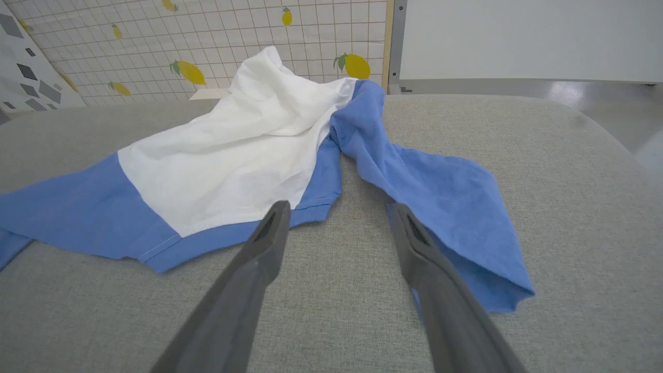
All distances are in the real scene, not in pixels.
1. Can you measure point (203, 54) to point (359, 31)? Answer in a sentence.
The distance of point (203, 54) from point (359, 31) is about 52.7 centimetres.
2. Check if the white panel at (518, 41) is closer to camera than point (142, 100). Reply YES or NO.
YES
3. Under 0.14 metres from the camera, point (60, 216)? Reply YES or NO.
NO
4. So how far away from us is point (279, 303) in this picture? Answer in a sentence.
The distance between the lens and point (279, 303) is 18.4 centimetres.
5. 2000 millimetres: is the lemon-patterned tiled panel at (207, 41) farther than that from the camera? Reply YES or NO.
NO
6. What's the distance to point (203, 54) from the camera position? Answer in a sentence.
Point (203, 54) is at a depth of 85.8 centimetres.
